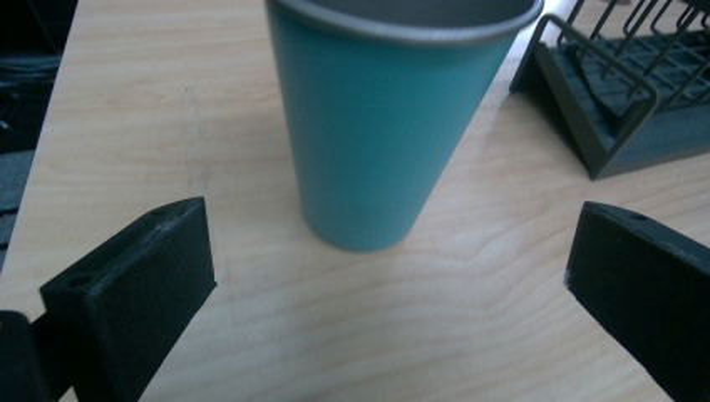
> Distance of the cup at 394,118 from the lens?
Approx. 10 centimetres.
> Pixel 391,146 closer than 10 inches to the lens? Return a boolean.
True
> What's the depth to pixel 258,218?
Approx. 18 centimetres.
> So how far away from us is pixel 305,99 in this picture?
Approx. 11 centimetres.
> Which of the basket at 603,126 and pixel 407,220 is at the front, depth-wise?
Pixel 407,220.
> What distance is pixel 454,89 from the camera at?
Approx. 10 centimetres.
